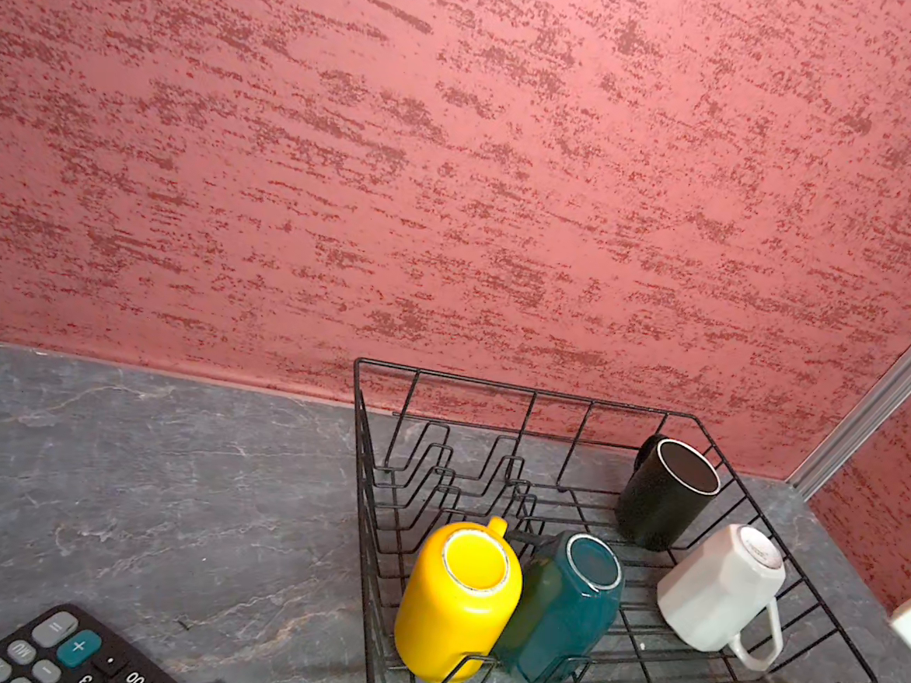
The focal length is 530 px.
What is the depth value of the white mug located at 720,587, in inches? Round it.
Around 20 inches

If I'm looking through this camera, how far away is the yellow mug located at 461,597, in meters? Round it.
Around 0.36 meters

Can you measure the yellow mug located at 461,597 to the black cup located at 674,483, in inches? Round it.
Around 12 inches

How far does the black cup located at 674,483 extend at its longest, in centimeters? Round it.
Around 13 centimeters

